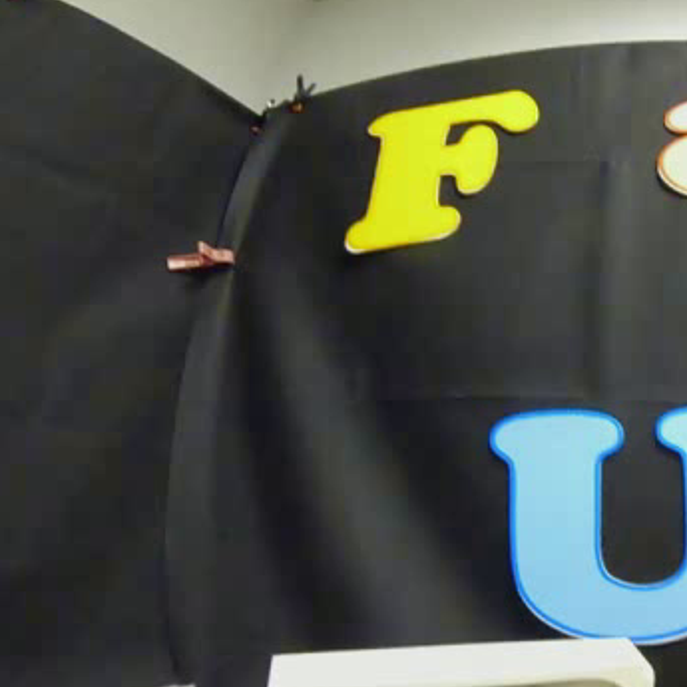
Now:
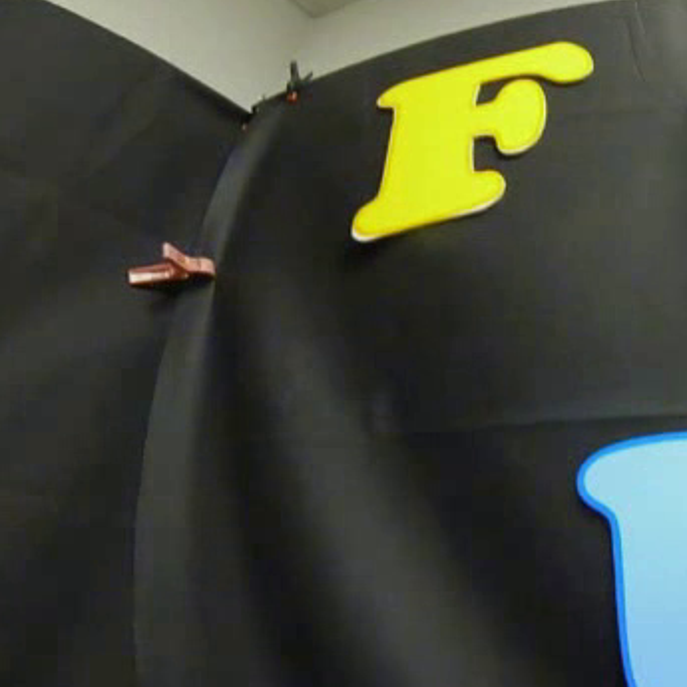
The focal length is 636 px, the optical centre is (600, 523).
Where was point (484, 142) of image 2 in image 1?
[448, 180]
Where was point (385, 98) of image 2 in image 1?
[375, 126]
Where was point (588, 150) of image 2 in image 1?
[524, 191]
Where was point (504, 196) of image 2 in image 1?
[459, 228]
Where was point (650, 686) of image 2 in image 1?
[529, 580]
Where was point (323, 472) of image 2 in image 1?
[317, 425]
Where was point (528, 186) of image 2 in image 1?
[478, 214]
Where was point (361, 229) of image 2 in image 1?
[352, 243]
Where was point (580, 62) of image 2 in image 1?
[528, 113]
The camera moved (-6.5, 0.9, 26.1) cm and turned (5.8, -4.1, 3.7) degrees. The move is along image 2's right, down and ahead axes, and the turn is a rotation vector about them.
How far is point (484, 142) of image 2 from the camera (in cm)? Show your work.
In image 1: (448, 180)
Lens distortion: too large to triangulate
Depth ≈ 57.6 cm
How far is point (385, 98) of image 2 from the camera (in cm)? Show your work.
In image 1: (375, 126)
Lens distortion: too large to triangulate
Depth ≈ 62.1 cm
